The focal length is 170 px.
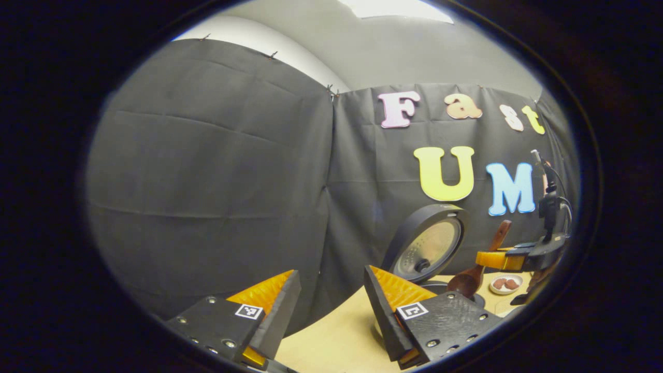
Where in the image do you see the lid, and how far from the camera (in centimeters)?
[424, 246], 31.9 centimeters

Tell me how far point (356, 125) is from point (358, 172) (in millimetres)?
390

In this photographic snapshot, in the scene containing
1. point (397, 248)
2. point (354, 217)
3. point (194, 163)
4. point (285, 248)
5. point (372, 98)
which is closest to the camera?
point (397, 248)

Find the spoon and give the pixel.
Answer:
[469,280]

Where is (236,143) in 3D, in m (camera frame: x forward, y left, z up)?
(0.582, 0.399, 0.211)

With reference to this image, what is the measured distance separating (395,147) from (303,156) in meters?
0.539

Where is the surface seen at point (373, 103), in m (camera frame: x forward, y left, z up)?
(1.019, -0.295, 0.684)

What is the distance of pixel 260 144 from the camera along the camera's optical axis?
2.244 feet

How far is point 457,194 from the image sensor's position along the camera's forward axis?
669mm

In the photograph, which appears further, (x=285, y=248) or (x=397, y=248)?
(x=285, y=248)

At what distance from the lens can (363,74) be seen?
2.223m

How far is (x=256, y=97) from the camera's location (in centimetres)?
64.2

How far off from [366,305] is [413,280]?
255 millimetres

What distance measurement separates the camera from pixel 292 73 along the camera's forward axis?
84.1 cm

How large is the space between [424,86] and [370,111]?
1.677 ft

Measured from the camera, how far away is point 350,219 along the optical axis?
0.944 meters

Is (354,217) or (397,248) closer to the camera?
(397,248)

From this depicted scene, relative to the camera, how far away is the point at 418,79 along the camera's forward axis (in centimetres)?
193.1

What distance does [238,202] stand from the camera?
1.923 ft
